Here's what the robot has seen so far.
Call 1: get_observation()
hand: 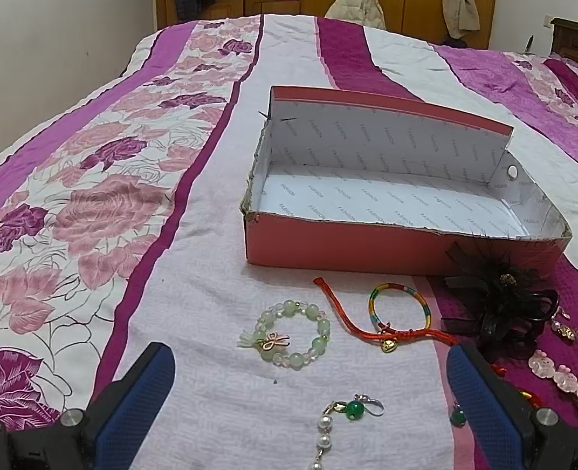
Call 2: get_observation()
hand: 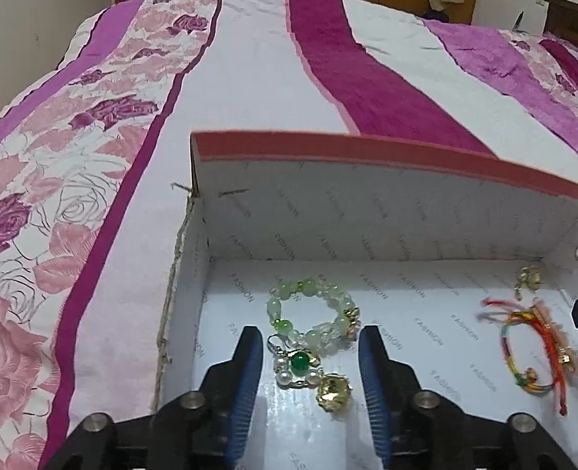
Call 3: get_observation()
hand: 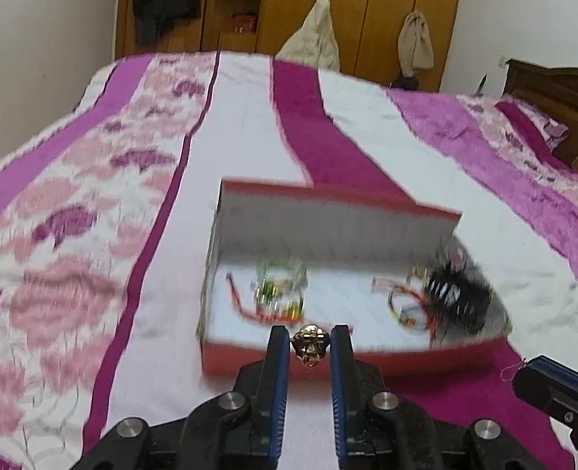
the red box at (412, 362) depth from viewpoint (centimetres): 22.9
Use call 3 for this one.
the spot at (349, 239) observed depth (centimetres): 36.1
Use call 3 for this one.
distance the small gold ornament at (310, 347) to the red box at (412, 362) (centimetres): 15.1
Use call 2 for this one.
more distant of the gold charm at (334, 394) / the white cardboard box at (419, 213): white cardboard box
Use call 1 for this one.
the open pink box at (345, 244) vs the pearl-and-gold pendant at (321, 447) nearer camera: pearl-and-gold pendant
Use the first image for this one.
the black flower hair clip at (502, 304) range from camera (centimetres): 17.0
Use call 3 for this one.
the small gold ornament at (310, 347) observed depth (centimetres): 11.9
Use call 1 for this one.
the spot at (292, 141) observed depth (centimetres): 33.8
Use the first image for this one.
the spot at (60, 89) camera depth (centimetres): 150.7
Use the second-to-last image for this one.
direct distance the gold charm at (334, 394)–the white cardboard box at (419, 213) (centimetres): 11.2
